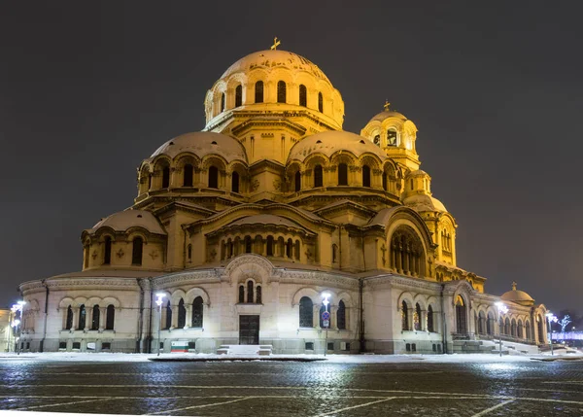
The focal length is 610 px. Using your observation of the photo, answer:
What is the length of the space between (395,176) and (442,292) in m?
11.5

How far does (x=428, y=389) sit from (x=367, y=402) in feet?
11.0

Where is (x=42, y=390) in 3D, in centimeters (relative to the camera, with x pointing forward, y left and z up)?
(1301, 528, -385)

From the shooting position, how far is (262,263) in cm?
3909

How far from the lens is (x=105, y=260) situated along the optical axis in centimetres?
4716

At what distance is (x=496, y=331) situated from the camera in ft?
177

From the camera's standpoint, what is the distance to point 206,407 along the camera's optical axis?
10211mm

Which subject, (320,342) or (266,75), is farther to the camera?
(266,75)

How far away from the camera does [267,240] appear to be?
42.7m

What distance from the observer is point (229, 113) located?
185 ft

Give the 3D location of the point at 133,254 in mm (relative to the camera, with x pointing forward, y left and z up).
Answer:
(47031, 12085, -3495)

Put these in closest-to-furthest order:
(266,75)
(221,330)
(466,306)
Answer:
(221,330)
(466,306)
(266,75)

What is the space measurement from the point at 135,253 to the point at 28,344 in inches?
388

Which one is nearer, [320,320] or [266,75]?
[320,320]

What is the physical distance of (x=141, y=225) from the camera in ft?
154

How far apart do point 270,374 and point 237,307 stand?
20.6m

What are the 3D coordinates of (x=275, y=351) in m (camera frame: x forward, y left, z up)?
(37.94, 0.99, -8.82)

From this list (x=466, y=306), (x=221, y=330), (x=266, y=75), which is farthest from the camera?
(x=266, y=75)

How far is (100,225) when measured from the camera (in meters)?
47.6

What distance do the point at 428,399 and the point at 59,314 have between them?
37.2m

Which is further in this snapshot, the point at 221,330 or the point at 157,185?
the point at 157,185

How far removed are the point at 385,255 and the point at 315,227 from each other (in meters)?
5.72

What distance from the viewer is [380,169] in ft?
165
